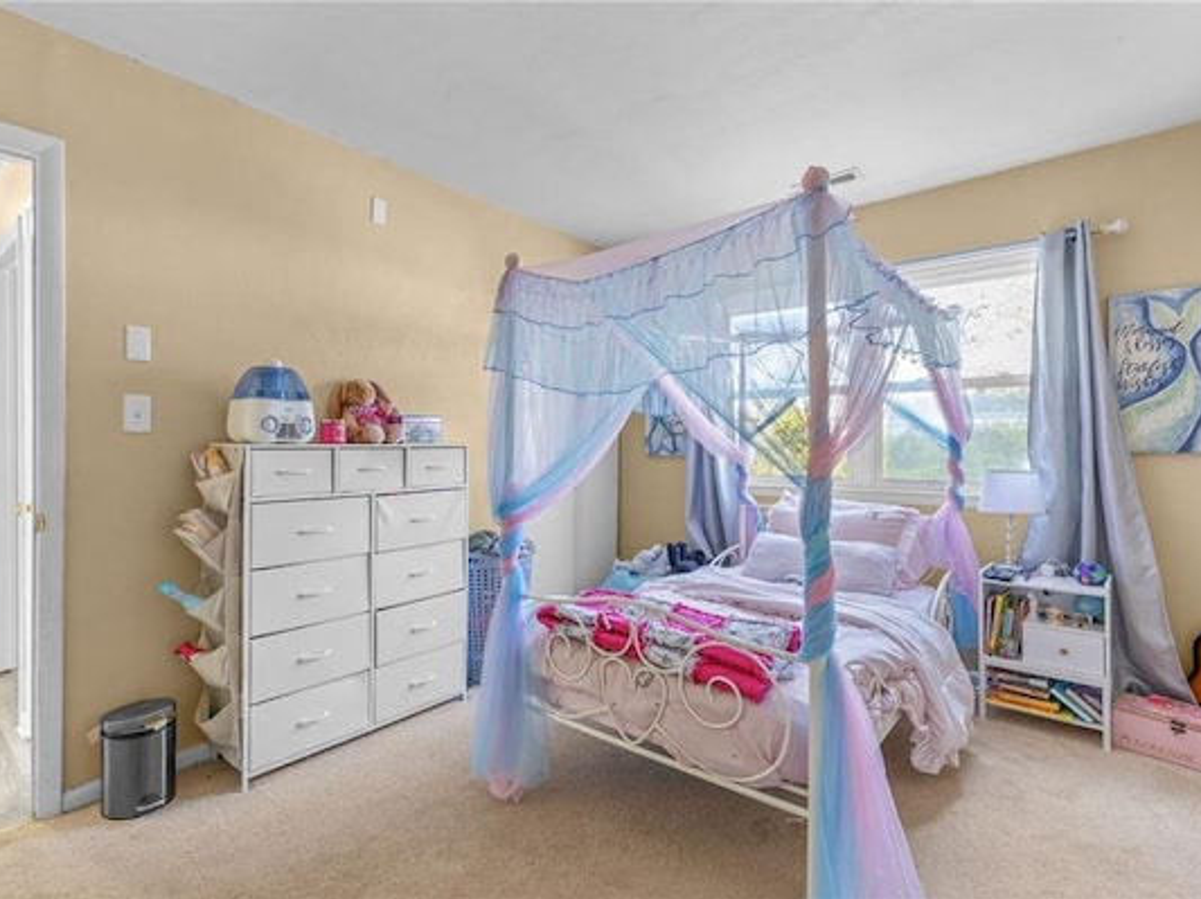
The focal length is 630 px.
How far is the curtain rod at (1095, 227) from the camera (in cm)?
304.9
